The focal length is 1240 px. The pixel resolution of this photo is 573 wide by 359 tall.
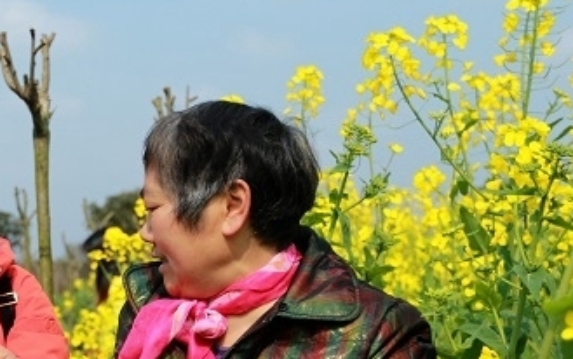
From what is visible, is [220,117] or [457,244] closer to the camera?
[220,117]

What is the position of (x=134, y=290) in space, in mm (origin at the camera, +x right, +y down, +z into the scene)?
(-252, 184, 2053)

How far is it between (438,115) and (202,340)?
2.95 feet

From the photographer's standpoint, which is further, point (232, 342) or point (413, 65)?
point (413, 65)

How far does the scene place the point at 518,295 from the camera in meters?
1.87

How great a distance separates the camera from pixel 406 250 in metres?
6.07

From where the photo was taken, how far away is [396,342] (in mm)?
1829

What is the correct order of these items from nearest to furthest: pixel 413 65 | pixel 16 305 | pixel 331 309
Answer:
pixel 331 309 < pixel 16 305 < pixel 413 65

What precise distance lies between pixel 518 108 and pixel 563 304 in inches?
59.4

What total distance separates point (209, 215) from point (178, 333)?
0.19 metres

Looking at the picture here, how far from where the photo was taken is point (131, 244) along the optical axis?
4.02 meters

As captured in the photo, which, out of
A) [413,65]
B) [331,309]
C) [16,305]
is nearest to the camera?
[331,309]

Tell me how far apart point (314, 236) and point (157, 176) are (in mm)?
279

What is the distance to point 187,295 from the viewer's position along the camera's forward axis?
1938 millimetres

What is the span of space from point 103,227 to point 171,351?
4674 millimetres

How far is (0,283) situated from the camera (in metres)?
2.28

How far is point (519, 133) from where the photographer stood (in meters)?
2.19

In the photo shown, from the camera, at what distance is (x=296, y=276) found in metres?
1.89

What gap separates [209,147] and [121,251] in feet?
7.22

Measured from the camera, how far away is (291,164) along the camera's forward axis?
6.33ft

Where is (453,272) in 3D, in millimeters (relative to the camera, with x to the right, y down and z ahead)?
(401, 227, 3056)

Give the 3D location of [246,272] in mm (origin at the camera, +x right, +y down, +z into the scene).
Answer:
(-61, 143, 1904)

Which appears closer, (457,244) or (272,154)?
(272,154)
